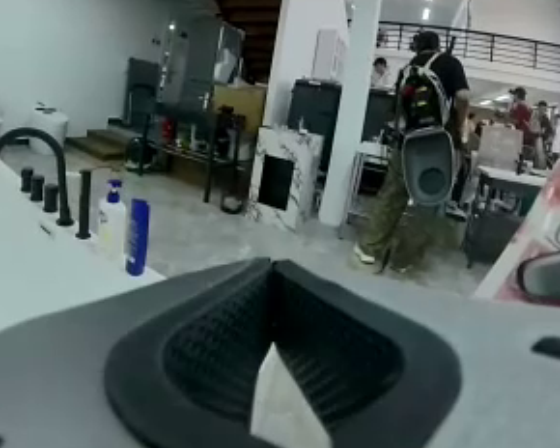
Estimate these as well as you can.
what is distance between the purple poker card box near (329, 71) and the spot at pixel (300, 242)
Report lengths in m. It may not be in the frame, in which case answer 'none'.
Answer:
none
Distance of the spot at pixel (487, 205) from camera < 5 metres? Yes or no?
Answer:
Yes.
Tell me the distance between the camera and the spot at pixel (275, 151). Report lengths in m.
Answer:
2.33 metres.
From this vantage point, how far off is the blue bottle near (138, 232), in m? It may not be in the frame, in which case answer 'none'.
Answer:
0.64 metres.
